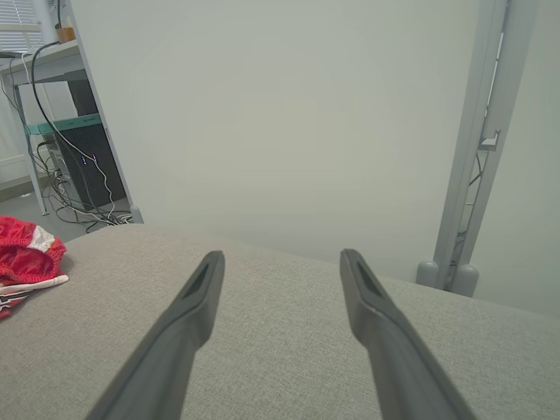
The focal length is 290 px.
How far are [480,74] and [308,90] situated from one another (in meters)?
0.290

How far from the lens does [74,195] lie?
1.727 meters

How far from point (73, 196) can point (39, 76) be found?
2.704 feet

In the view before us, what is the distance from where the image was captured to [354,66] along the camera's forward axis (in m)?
0.537

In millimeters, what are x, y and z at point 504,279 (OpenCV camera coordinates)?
(436, 134, 545)

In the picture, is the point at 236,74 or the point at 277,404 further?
the point at 236,74

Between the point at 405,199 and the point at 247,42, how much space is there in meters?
0.455

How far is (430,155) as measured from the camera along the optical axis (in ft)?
1.730

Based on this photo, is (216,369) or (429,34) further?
(429,34)

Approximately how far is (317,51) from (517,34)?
308mm

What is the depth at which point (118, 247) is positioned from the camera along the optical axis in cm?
47.7

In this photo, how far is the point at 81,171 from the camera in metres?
1.687

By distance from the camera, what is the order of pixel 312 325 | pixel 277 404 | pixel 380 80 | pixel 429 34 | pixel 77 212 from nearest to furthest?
1. pixel 277 404
2. pixel 312 325
3. pixel 429 34
4. pixel 380 80
5. pixel 77 212

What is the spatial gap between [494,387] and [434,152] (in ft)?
1.348

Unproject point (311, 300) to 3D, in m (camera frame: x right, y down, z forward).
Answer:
(0.035, 0.102, 0.317)

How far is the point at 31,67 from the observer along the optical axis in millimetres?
1069

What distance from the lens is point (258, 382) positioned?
220mm

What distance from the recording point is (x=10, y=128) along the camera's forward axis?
214.2 centimetres

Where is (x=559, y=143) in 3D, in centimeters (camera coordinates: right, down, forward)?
(42.7, -10.3, 43.6)

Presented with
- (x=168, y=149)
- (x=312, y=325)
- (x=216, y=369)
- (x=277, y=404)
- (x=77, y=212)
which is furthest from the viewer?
(x=77, y=212)

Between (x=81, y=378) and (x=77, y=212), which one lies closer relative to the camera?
(x=81, y=378)

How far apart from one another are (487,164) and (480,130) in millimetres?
61

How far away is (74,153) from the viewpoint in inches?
64.81
